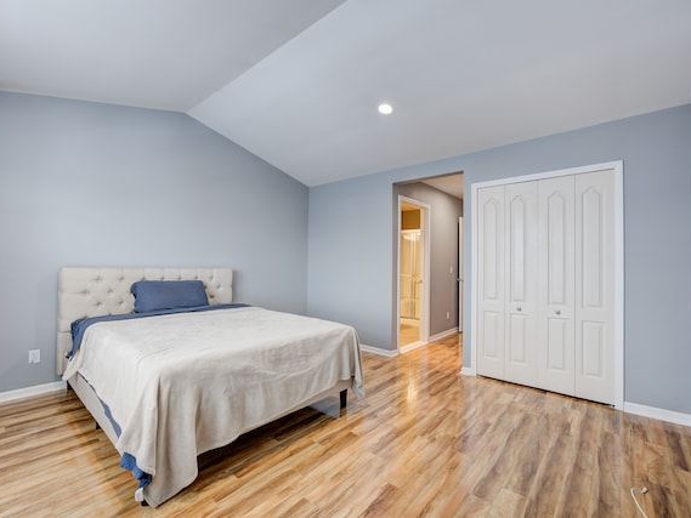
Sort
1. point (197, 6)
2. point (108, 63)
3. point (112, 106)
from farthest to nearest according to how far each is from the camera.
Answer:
point (112, 106)
point (108, 63)
point (197, 6)

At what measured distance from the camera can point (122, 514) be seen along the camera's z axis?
1633 millimetres

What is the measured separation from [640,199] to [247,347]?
3190mm

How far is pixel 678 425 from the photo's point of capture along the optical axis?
2456mm

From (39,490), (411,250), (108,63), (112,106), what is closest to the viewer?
(39,490)

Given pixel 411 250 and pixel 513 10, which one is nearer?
pixel 513 10

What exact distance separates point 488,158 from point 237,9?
2589 millimetres

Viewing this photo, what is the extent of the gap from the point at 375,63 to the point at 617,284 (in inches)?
105

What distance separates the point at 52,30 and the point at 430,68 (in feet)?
8.40

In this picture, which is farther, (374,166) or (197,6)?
(374,166)

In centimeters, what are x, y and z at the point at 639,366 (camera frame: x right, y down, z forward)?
(236, 87, 265)

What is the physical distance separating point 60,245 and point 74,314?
0.65 metres

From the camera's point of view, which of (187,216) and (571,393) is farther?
(187,216)

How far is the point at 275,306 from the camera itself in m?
4.87

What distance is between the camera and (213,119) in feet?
13.2

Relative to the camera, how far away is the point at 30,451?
2202 mm

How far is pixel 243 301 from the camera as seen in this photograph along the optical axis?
4.56 meters

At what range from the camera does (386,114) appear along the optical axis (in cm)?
332

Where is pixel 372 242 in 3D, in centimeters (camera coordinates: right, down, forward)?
(36, -22, 454)

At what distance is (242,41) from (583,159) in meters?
2.97

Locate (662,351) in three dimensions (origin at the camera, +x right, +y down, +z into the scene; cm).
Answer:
(246, 72, 256)

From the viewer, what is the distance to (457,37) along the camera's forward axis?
2.34m

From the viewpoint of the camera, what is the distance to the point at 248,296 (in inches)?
181
